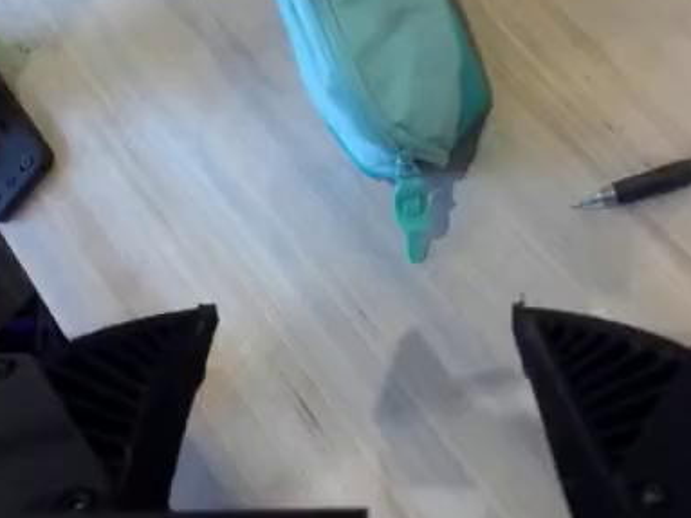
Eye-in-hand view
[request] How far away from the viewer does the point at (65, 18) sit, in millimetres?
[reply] 459 millimetres
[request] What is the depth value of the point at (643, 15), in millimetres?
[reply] 316 millimetres
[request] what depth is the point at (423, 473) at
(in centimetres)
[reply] 34.9 centimetres
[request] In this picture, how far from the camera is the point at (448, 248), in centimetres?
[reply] 34.8 centimetres
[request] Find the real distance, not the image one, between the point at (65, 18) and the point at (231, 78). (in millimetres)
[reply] 146 millimetres
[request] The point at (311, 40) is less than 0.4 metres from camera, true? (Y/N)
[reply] Y
